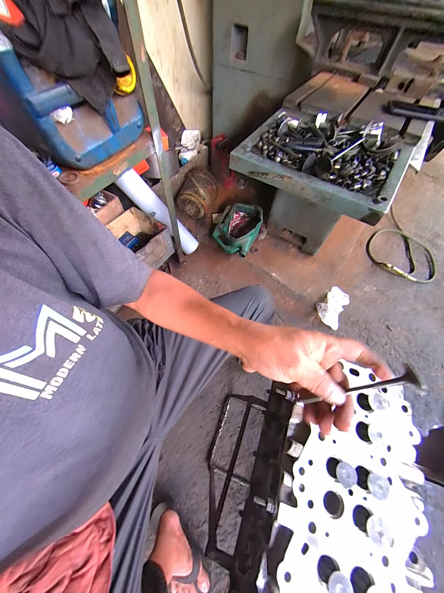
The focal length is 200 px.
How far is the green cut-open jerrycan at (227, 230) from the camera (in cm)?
106.9
